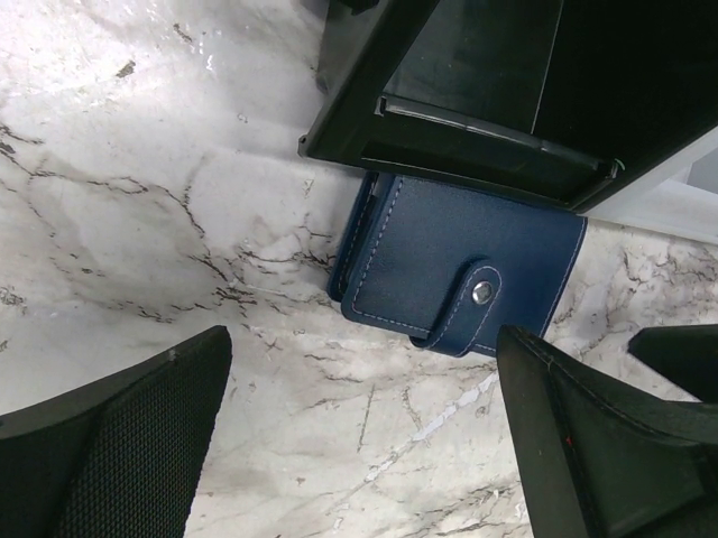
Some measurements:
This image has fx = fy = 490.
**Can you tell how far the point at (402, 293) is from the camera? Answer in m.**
The point at (402, 293) sits about 0.177 m away.

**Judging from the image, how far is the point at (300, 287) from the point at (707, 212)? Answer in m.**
Around 0.193 m.

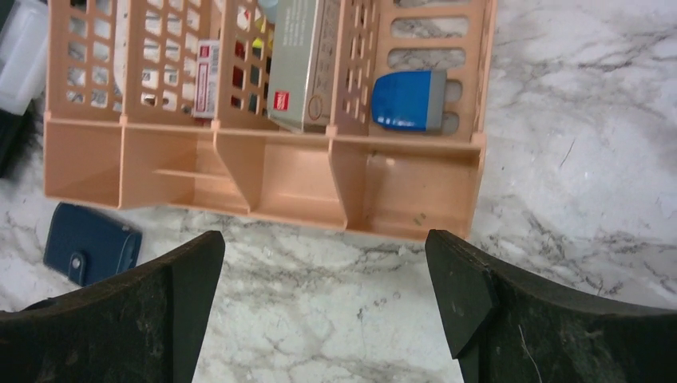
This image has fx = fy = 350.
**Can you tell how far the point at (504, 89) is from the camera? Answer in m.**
The point at (504, 89) sits about 0.250 m away.

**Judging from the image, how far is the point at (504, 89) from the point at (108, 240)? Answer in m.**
Around 0.391 m.

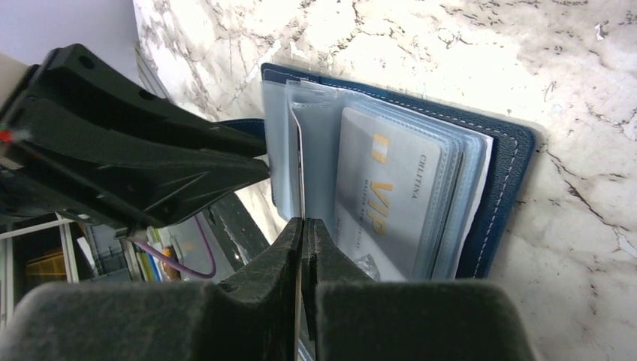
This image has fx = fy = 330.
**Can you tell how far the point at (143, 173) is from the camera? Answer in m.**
The point at (143, 173) sits about 0.184 m away.

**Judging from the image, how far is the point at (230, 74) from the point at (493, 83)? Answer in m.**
Around 0.221 m.

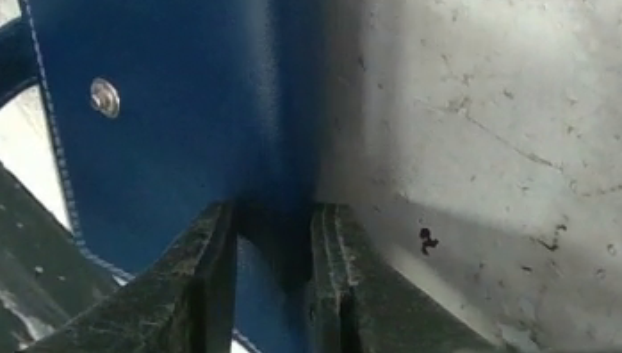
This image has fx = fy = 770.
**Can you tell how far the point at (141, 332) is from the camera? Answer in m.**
The point at (141, 332) sits about 0.085 m away.

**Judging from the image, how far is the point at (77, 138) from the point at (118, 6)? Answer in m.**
Around 0.044 m.

